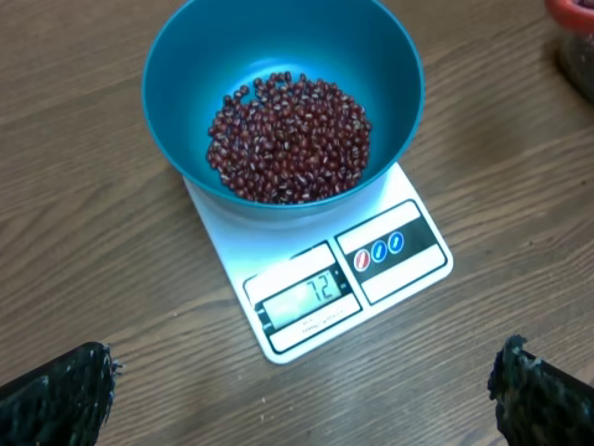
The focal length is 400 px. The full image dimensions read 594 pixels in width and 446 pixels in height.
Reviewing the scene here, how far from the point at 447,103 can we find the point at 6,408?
14.52 inches

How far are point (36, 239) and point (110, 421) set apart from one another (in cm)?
14.9

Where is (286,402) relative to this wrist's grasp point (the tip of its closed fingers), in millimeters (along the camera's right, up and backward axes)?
(-9, -89, -180)

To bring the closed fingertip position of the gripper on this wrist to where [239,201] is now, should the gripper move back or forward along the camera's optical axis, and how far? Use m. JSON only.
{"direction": "forward", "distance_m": 0.118}

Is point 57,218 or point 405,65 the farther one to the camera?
point 57,218

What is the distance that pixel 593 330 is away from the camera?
290 mm

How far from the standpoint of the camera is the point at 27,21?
0.388 meters

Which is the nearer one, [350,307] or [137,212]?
[350,307]

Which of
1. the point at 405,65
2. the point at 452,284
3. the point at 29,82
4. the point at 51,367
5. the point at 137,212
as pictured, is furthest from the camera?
the point at 29,82

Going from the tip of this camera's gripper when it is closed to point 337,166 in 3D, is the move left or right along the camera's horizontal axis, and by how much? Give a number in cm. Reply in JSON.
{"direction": "right", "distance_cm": 2.7}

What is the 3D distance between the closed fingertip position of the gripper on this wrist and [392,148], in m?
0.183

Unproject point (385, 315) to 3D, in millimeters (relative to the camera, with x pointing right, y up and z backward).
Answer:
(65, -68, -294)

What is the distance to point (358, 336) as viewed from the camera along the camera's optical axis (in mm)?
289

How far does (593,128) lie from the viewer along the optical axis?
13.67 inches

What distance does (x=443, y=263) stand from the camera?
29.1 centimetres

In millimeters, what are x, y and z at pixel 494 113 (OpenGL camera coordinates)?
(176, 98, -352)

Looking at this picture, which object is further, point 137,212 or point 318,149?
point 137,212

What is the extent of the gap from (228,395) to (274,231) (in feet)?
0.387

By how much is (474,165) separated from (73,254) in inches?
12.99

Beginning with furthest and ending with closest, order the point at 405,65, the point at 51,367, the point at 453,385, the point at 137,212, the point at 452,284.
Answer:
the point at 137,212, the point at 452,284, the point at 453,385, the point at 405,65, the point at 51,367

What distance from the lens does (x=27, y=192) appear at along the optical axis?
1.076ft

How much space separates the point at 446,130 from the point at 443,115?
0.049ft

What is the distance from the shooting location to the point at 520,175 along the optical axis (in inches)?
13.08

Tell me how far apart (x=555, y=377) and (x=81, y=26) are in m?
0.457

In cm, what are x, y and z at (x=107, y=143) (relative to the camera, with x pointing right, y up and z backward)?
(-16.0, 6.7, -34.3)

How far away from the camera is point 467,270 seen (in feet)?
1.002

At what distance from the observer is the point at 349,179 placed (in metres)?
0.284
